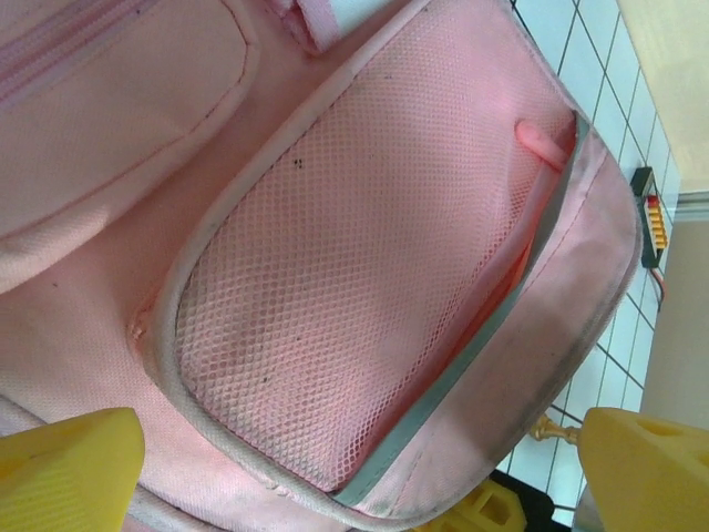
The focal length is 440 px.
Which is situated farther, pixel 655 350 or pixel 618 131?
pixel 655 350

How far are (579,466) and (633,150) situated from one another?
1.426 feet

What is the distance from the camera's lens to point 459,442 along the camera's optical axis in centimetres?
15.7

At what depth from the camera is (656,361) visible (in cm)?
75.3

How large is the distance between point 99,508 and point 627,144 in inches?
27.81

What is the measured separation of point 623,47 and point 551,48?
0.703ft

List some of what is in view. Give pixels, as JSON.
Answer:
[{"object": "mesh pocket", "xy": [355, 255]}]

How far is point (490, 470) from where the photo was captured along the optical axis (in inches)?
6.53

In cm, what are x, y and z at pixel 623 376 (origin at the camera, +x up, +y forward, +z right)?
(-15.7, 63.2, 39.4)

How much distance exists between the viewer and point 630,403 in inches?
26.09

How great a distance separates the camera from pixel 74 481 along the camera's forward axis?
0.071m

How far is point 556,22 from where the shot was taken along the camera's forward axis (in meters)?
0.440

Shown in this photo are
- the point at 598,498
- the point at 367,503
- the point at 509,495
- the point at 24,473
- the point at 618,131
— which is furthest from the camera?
the point at 618,131

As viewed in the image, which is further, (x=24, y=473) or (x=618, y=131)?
(x=618, y=131)

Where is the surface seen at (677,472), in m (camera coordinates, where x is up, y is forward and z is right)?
(-0.032, 0.068, 0.051)

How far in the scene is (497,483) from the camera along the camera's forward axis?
0.173 meters

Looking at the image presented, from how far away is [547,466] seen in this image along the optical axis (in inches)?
18.54

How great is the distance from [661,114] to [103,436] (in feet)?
2.800
